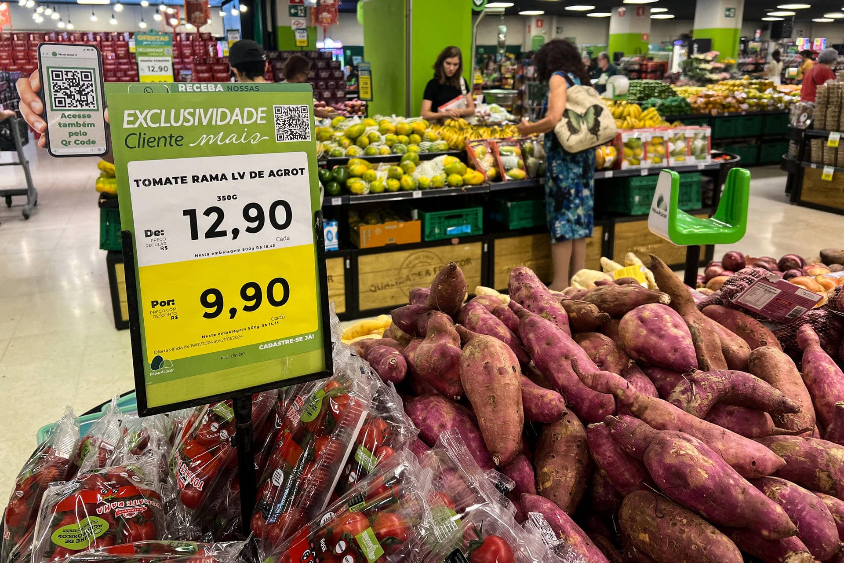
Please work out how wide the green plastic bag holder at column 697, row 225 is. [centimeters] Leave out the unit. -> 31
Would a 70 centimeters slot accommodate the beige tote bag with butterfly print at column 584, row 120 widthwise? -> yes
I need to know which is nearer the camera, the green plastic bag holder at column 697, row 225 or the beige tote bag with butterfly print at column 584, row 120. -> green plastic bag holder
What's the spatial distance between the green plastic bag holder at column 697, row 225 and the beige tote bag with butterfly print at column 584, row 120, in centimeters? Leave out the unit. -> 202
